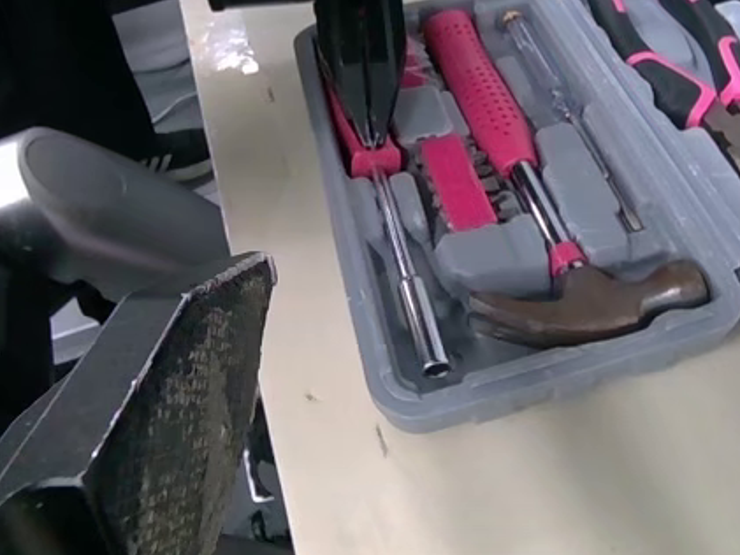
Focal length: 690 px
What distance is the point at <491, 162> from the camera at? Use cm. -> approx. 25.5 centimetres
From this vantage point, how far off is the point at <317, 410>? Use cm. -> approx. 22.0 centimetres
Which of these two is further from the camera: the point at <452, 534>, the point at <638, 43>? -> the point at <638, 43>
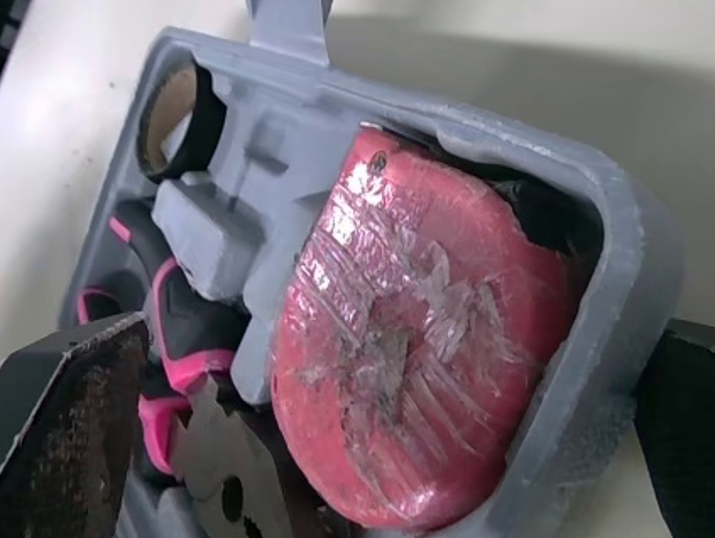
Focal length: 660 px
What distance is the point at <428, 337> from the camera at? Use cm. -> approx. 9.7 centimetres
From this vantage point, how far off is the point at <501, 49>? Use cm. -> approx. 14.0 centimetres
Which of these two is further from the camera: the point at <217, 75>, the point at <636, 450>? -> the point at <217, 75>
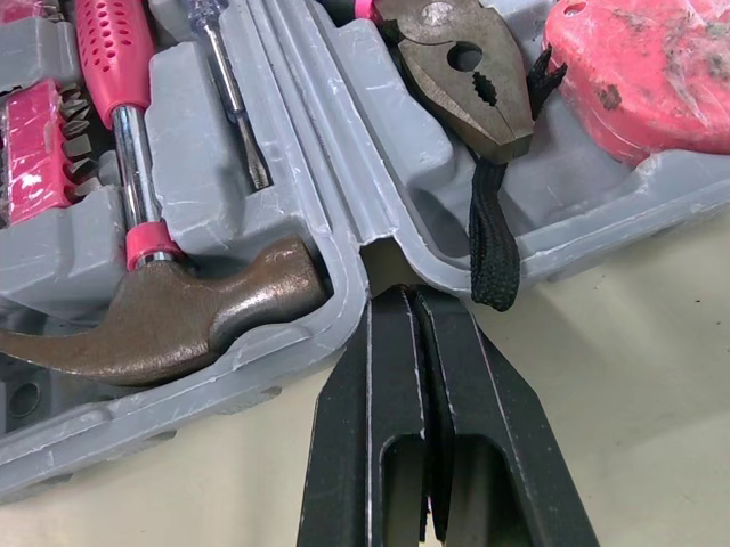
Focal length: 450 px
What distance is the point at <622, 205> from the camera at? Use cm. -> approx. 8.9 centimetres
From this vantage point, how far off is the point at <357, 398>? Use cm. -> approx. 6.3 centimetres
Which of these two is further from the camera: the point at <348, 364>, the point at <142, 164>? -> the point at <142, 164>
